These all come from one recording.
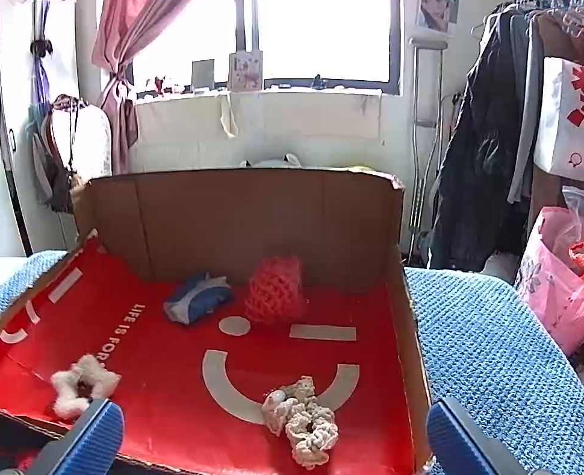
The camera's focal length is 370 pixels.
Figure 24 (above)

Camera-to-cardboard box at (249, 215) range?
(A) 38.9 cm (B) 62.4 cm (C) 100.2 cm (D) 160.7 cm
A

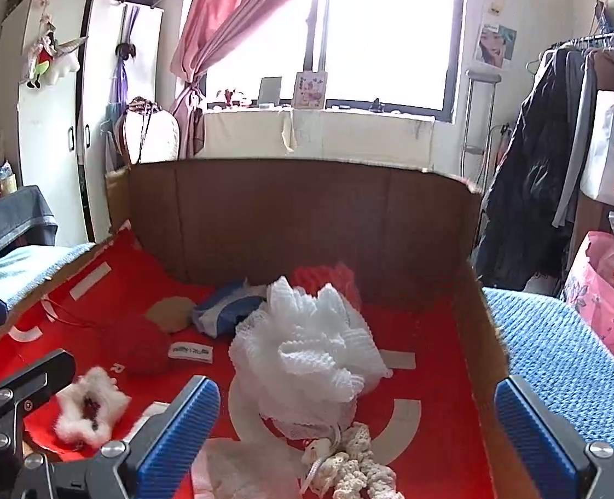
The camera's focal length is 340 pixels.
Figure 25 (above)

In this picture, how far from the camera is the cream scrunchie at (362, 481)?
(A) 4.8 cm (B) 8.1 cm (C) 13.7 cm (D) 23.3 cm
C

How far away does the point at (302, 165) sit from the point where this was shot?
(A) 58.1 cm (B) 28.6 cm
B

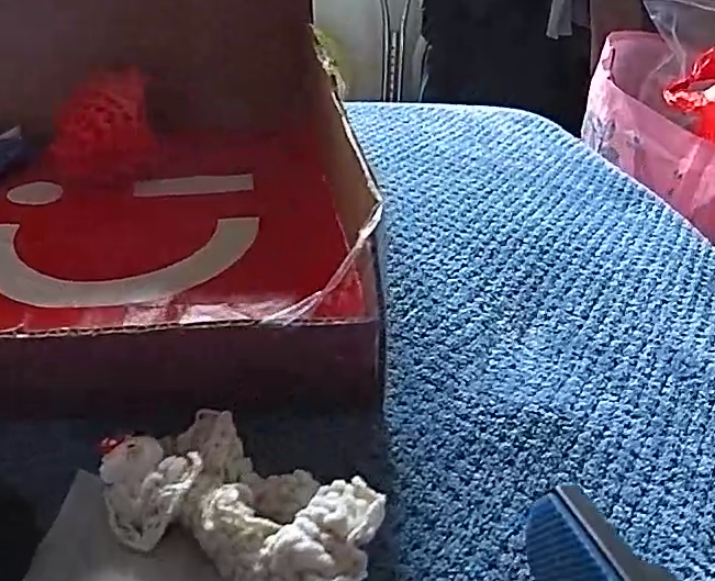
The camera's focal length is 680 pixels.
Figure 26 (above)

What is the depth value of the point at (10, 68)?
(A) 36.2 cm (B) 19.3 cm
A

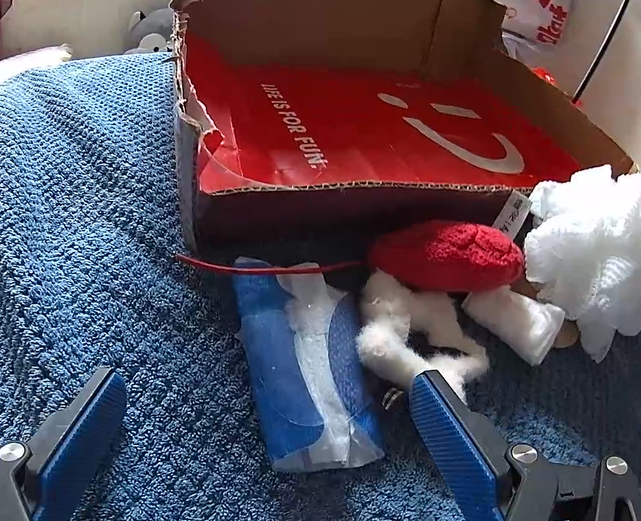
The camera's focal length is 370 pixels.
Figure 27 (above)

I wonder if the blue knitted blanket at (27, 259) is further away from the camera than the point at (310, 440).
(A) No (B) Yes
B

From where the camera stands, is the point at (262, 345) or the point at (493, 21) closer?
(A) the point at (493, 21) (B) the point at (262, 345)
B

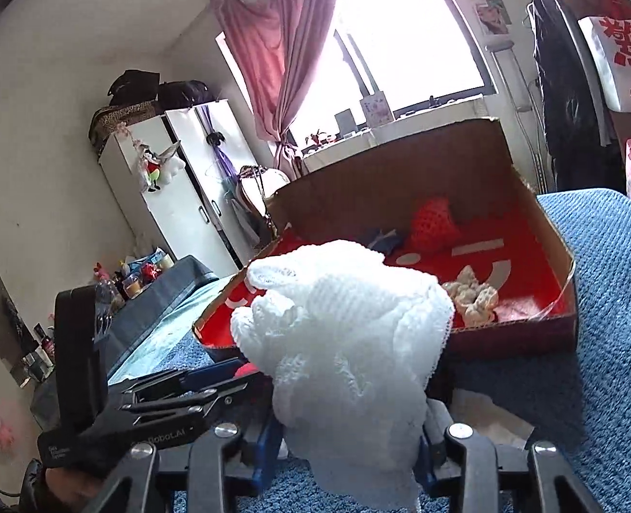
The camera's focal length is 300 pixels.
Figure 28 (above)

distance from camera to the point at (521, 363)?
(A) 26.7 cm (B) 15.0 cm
B

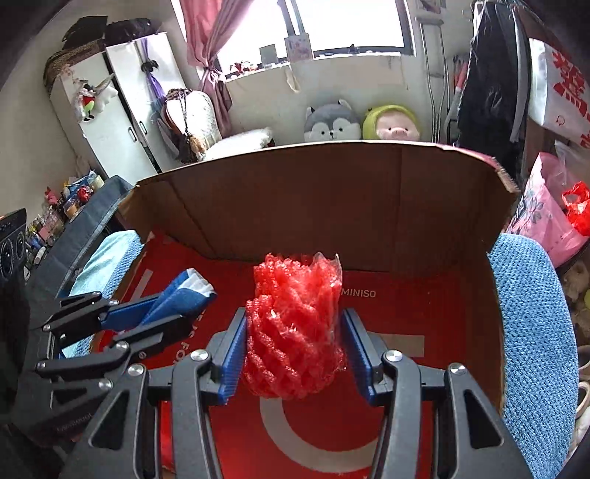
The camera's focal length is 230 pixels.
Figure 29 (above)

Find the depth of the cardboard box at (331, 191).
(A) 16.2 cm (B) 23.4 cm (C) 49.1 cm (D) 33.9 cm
A

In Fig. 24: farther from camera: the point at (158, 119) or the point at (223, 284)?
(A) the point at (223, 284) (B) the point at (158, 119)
B

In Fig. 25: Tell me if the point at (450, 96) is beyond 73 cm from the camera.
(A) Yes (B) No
A

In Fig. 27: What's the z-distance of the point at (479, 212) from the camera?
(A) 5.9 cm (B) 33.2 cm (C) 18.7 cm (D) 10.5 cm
C

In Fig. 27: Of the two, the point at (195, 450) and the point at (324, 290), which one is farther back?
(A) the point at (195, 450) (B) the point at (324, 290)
B

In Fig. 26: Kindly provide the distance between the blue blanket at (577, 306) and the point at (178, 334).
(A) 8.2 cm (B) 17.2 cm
B

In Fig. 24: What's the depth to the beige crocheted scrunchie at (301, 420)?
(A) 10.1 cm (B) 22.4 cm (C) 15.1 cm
B

